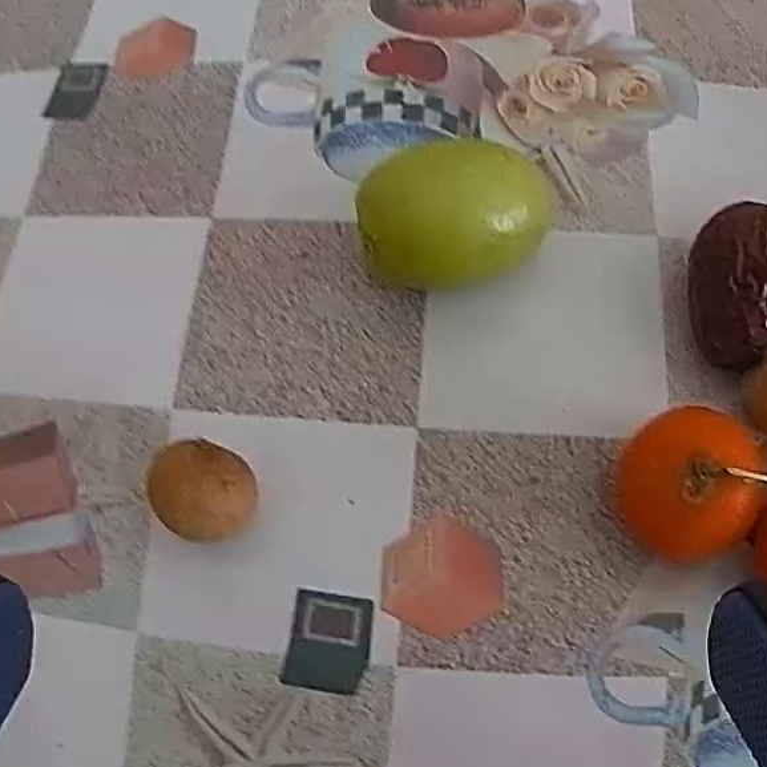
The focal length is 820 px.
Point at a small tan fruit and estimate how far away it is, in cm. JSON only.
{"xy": [198, 487], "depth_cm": 18.8}
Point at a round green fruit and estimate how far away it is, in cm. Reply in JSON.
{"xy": [456, 212], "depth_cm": 19.9}
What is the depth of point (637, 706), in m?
0.18
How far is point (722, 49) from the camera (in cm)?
25.2
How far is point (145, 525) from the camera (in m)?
0.21
